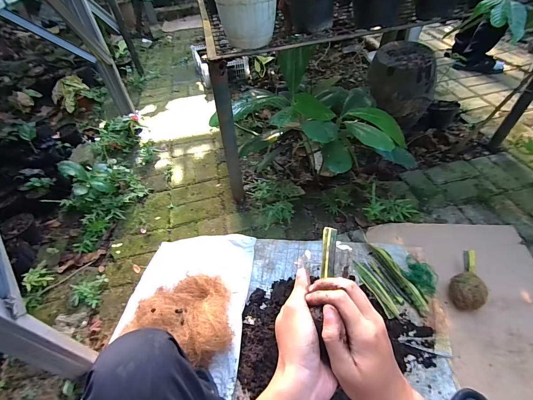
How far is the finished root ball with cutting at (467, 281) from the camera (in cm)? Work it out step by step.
Opposite edges: (463, 251), (482, 306)
Actual span ≈ 16.2 cm
Span in pixels = sqrt((482 - 463)^2 + (306 - 251)^2) = 58 px
Focal length ≈ 290 px
Distance = focal length * actual span / span in pixels = 290 * 16.2 / 58 = 81.0 cm
